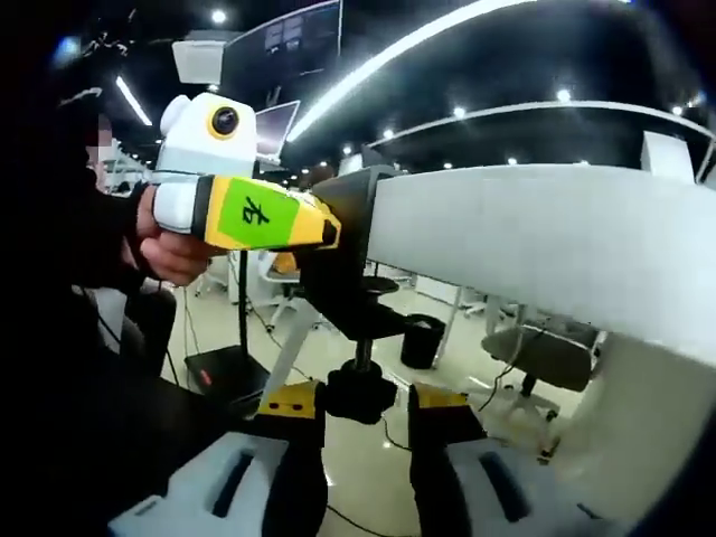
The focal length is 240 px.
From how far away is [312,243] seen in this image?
0.251 feet

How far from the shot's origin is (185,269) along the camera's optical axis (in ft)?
0.377

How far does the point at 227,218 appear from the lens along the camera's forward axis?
7.3cm

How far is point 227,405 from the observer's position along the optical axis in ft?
2.170

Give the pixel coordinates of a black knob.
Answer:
[358, 389]

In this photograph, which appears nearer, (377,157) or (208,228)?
(208,228)

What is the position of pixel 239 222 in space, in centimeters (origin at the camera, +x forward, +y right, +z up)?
(7.3, -4.5, 1.6)

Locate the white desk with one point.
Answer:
(537, 241)

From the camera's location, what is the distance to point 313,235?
0.243ft

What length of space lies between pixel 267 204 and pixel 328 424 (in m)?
0.976

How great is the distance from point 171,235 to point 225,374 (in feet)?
3.284

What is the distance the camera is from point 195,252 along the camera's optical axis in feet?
0.377

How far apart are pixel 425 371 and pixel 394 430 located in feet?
1.886

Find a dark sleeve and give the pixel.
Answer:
(78, 257)

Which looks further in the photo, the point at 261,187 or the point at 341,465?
the point at 341,465

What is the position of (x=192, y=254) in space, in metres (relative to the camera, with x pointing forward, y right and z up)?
(0.114, -0.106, 0.008)

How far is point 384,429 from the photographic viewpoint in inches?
31.72

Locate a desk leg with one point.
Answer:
(290, 349)

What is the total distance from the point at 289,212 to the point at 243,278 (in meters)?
0.907

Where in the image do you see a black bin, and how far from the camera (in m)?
(423,338), 1.332 m

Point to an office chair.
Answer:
(526,358)

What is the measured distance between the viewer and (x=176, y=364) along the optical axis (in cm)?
83.6

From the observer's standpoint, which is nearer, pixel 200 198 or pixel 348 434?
pixel 200 198
